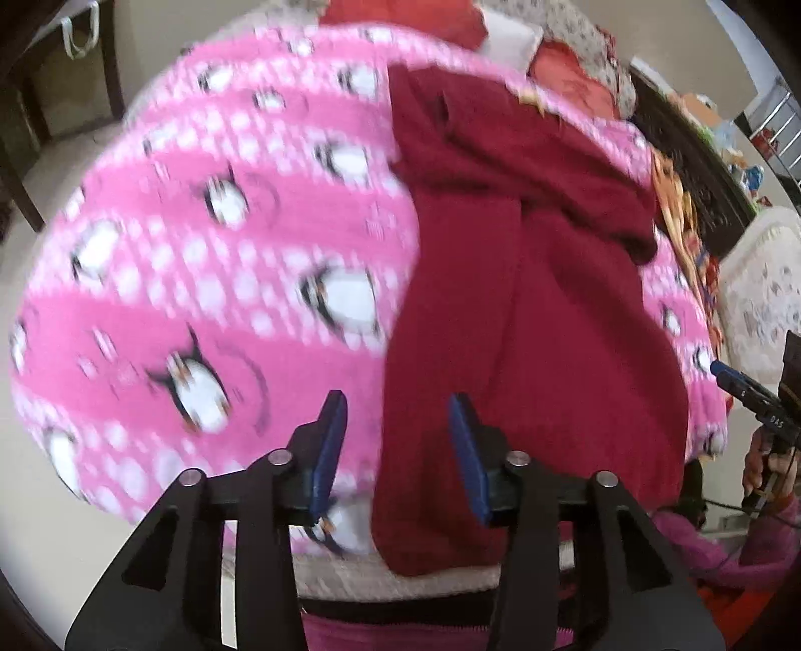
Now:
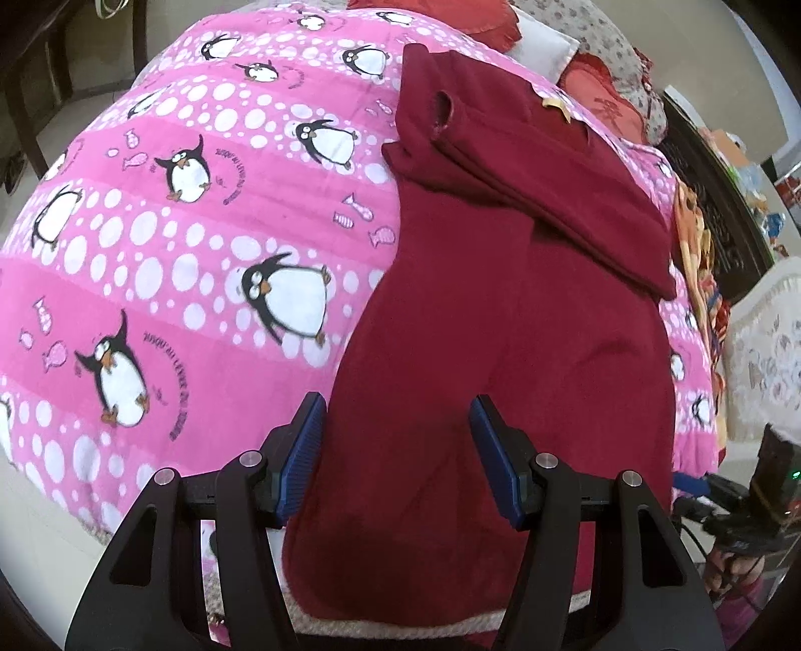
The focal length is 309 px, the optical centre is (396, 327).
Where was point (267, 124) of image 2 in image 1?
[287, 148]
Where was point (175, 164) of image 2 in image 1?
[211, 191]
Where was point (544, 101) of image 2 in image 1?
[520, 100]
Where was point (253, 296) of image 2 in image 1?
[312, 300]
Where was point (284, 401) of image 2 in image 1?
[355, 389]
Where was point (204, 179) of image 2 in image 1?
[242, 203]
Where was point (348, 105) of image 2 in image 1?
[354, 125]
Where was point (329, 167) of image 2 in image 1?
[351, 181]
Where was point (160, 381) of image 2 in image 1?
[239, 385]
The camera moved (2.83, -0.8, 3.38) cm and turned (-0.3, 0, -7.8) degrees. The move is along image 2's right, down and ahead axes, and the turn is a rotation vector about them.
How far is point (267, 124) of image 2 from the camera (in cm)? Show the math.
Same point in image 1: (287, 148)
Lens distortion: too large to triangulate
Estimated depth: about 18.7 cm
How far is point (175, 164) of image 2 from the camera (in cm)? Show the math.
Same point in image 1: (211, 191)
Lens distortion: too large to triangulate
Estimated depth: about 15.0 cm
